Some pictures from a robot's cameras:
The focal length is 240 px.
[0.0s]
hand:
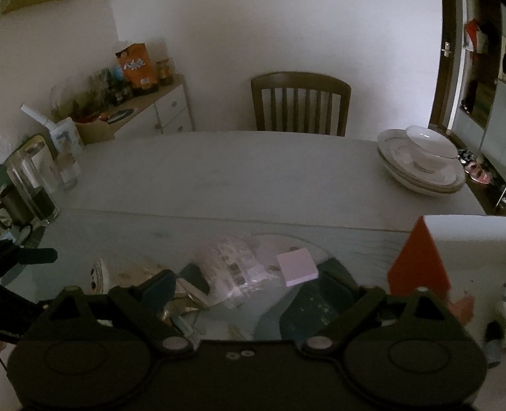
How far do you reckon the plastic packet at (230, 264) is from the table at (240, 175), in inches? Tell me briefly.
9.2 inches or so.
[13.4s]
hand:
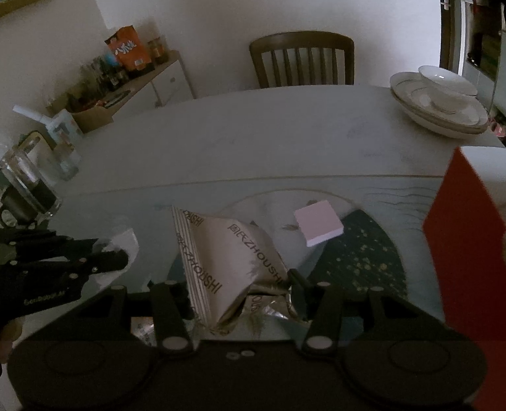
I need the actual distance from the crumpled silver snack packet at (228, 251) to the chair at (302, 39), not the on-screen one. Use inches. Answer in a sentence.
The distance is about 42.3 inches.
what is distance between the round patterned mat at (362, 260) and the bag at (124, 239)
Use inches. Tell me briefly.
Best guess: 9.0 inches.
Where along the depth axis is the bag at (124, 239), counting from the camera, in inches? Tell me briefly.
Looks like 7.8 inches.
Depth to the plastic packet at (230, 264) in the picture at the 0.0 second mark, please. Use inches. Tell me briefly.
About 10.6 inches.
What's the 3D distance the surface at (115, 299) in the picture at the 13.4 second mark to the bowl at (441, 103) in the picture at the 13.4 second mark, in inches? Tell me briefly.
Close to 18.8 inches.
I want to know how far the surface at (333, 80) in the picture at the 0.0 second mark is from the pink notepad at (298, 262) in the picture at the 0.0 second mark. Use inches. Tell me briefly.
approx 36.9 inches
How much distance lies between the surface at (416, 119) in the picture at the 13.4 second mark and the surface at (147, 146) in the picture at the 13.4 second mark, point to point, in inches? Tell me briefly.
About 20.1 inches.
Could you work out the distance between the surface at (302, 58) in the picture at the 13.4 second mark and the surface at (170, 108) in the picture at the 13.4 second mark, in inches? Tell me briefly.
28.3 inches
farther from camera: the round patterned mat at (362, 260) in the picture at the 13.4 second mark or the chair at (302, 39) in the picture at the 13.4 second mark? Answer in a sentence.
The chair, it's more distant.
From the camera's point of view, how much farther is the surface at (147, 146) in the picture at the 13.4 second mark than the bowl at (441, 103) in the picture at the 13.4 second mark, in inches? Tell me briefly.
Just about 7.0 inches.
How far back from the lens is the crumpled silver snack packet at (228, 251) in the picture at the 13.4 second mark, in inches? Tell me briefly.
Roughly 4.9 inches.
